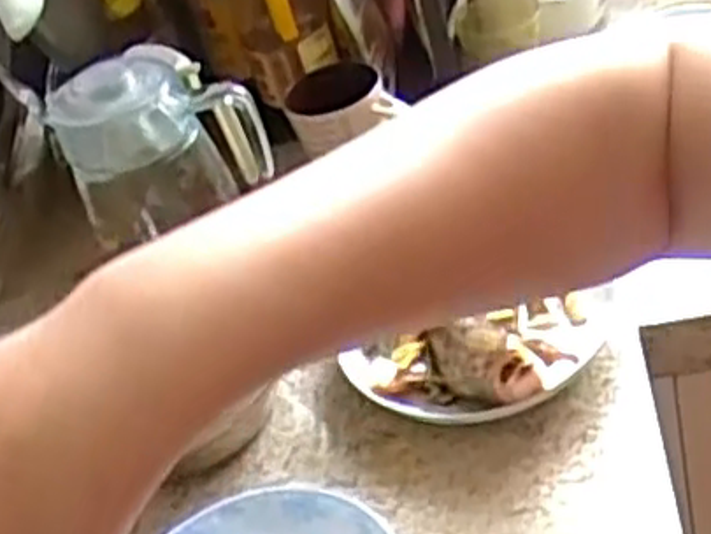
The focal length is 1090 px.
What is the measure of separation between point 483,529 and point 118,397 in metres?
0.508

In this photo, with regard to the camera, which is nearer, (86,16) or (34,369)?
(34,369)

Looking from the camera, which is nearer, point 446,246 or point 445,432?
point 446,246

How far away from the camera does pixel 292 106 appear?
38.15 inches

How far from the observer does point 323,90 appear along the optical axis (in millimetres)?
974

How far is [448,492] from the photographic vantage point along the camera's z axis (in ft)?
2.494

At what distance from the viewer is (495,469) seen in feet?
2.493

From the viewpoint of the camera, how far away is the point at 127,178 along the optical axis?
35.11 inches

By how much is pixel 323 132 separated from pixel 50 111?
0.770 ft

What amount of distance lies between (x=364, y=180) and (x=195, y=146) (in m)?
0.633

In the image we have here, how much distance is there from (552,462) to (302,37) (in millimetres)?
518

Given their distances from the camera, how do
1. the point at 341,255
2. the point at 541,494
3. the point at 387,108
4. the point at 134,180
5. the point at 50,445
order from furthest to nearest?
the point at 387,108, the point at 134,180, the point at 541,494, the point at 341,255, the point at 50,445

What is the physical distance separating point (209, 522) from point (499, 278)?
47.1 centimetres

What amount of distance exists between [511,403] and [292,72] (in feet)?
1.504

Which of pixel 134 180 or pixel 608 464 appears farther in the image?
pixel 134 180

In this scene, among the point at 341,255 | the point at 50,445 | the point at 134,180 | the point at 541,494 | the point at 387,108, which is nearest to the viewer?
the point at 50,445

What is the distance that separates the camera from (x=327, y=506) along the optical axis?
0.732 meters

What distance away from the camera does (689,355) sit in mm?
845

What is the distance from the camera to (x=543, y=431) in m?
0.774

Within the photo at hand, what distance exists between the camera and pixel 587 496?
729mm

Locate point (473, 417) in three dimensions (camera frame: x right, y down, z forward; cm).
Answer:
(8.3, 10.5, 76.8)

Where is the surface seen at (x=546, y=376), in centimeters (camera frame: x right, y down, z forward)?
(14.0, 8.0, 79.0)

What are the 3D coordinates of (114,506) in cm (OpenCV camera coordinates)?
(-5.6, 5.6, 26.6)
